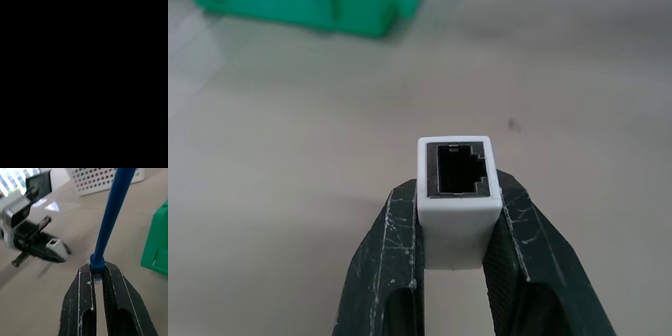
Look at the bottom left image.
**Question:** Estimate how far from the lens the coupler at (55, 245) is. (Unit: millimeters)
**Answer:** It's 234 millimeters away.

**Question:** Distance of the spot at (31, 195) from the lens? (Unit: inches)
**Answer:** Maybe 9.0 inches.

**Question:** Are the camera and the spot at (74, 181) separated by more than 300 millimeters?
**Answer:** Yes

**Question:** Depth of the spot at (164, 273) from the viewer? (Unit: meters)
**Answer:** I'd say 0.152 meters.

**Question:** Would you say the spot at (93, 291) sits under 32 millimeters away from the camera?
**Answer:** No

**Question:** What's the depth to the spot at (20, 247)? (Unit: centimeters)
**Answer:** I'd estimate 26.1 centimeters.

